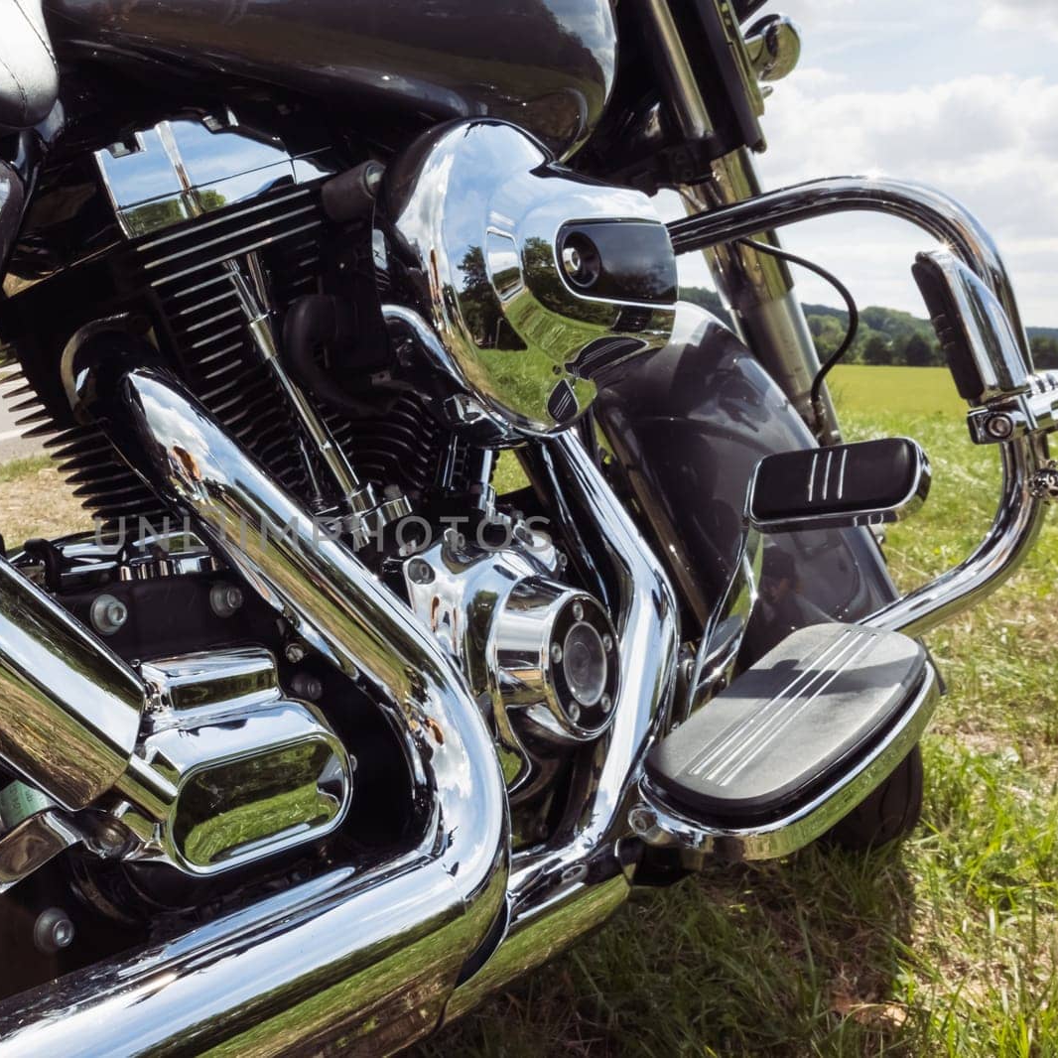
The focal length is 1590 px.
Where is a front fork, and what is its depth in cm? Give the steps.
Pixel: (761, 294)
Opposite edges: (711, 164), (822, 441)
Span in pixels = √((822 − 711)² + (441 − 164)²) = 298 px
Physical span ≈ 29.0 cm
Depth = focal length × physical span ÷ span in pixels = 1590 × 29.0 ÷ 298 = 154.7 cm
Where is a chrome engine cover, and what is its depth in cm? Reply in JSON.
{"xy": [63, 725], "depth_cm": 83.3}
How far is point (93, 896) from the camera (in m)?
1.003
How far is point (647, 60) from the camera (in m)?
1.305
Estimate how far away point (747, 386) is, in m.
1.423
